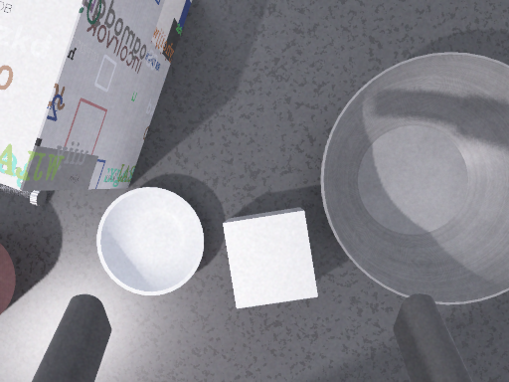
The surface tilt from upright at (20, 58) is 90°.
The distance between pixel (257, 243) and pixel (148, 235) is 0.100 meters.
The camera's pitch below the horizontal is 87°.
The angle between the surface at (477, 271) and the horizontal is 64°.
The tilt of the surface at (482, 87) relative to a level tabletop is 66°.
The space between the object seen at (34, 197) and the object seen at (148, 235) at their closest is 0.060 meters.
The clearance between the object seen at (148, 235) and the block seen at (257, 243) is 0.019 meters.
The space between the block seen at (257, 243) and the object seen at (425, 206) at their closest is 0.016 meters.
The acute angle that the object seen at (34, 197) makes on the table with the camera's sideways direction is 13°.
